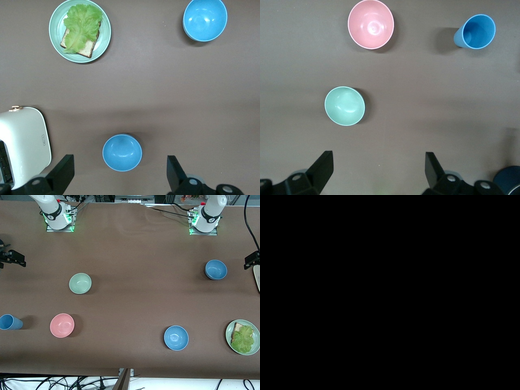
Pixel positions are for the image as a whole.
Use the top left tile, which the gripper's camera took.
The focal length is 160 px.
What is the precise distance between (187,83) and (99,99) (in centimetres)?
31.6

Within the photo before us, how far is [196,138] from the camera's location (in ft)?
1.911

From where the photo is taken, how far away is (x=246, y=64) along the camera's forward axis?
0.542 meters

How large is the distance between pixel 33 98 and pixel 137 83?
379 millimetres

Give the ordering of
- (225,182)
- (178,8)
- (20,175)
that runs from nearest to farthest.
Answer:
(20,175)
(178,8)
(225,182)

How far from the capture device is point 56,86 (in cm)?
55.4

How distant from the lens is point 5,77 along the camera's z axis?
0.548m

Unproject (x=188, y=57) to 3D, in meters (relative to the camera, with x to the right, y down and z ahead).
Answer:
(0.196, -0.144, 0.539)

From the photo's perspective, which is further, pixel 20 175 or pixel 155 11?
pixel 155 11

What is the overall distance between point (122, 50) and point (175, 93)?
23.8cm

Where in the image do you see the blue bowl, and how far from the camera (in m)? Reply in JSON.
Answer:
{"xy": [121, 152], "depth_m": 0.577}

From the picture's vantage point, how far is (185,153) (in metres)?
0.591

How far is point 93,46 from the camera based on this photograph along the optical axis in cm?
52.2

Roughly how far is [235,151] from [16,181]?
73.4 centimetres

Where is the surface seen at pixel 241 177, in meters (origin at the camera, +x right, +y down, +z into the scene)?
(0.427, 0.301, 0.605)

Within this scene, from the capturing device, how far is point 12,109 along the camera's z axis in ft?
1.734

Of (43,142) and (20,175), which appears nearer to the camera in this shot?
(20,175)

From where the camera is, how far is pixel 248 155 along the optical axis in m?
0.593
